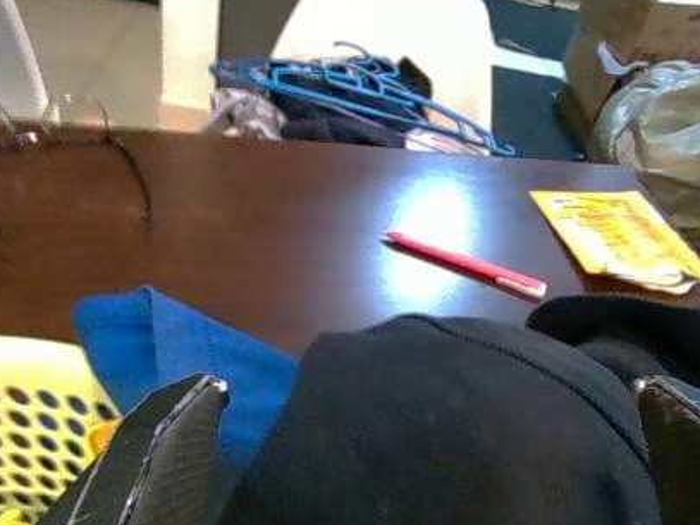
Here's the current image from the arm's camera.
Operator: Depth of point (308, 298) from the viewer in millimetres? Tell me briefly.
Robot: Maybe 485 millimeters.
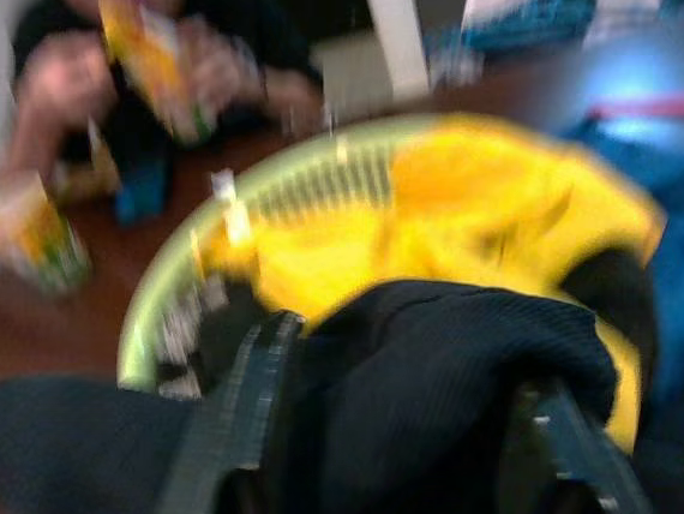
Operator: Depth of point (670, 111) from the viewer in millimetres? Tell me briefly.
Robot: Maybe 428 millimeters.
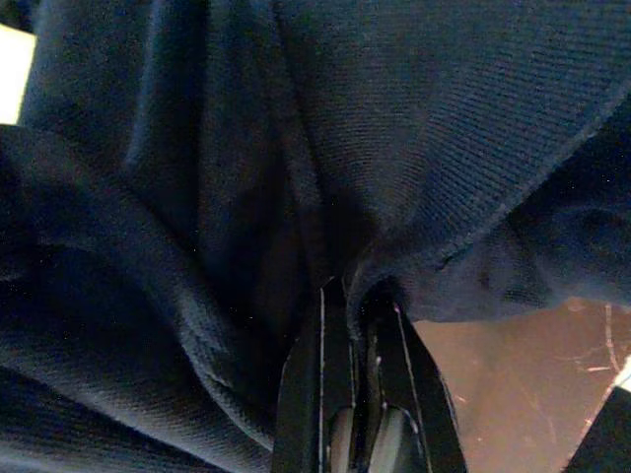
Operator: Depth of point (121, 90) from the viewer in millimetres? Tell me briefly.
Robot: Maybe 86 millimeters.
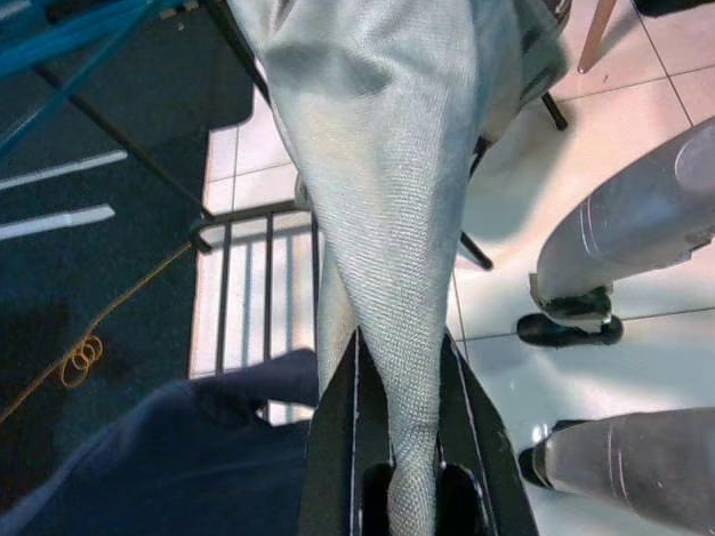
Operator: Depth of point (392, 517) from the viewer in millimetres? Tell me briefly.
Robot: Maybe 67 millimeters.
